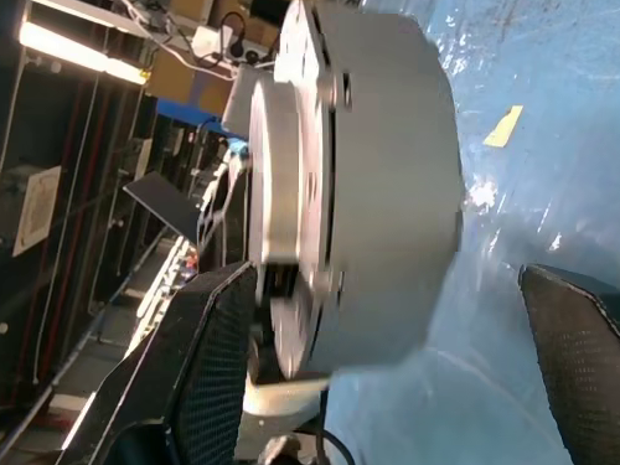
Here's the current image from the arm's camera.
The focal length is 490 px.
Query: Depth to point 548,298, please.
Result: 8.8 centimeters.
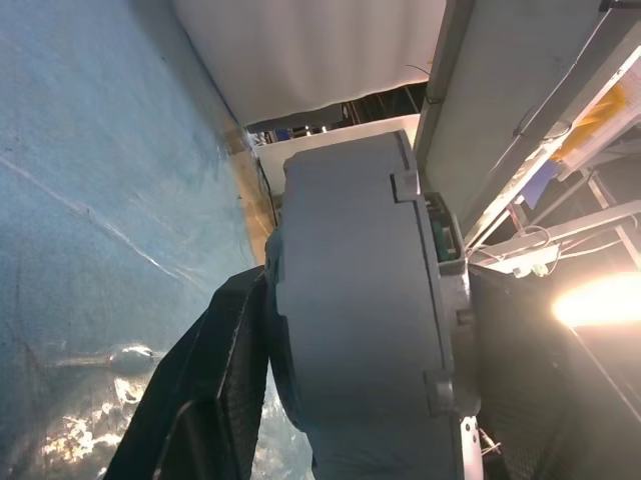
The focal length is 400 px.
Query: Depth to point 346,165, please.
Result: 9.2 centimeters.
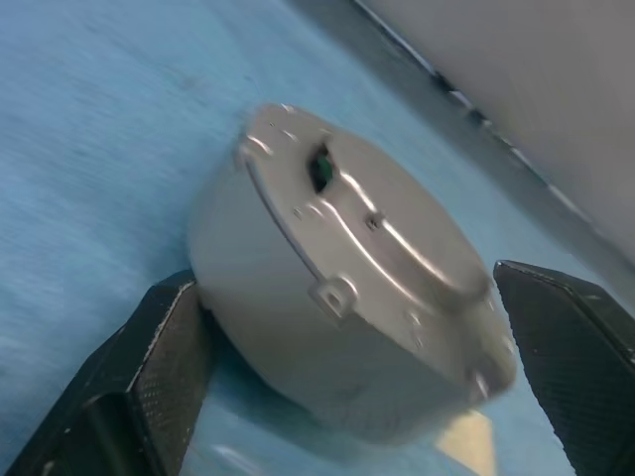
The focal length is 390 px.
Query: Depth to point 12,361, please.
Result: 7.6 centimeters.
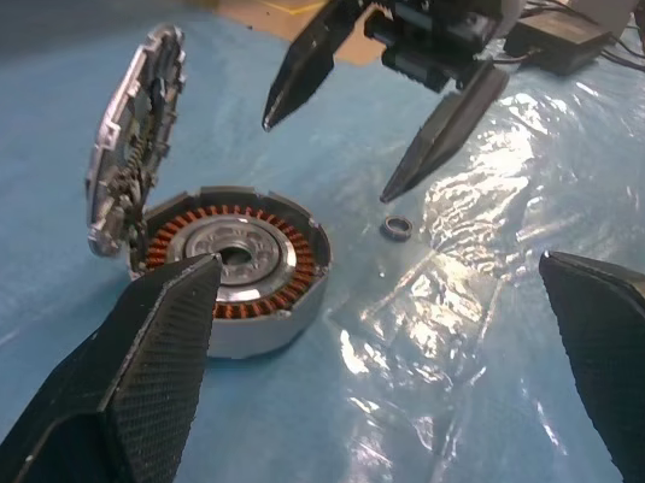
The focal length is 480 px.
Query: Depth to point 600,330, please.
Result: 8.0 centimeters.
